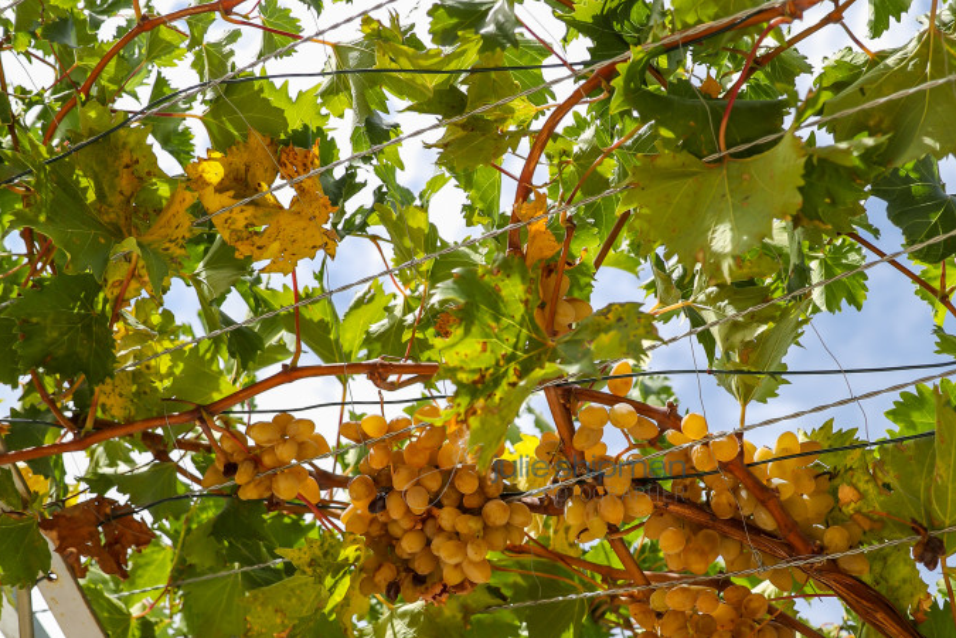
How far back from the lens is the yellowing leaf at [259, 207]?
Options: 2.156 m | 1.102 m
1.102 m

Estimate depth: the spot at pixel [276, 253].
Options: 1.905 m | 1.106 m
1.106 m

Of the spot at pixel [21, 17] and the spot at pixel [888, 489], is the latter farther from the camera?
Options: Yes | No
No

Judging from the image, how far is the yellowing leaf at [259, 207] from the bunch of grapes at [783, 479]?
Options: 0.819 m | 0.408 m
0.408 m

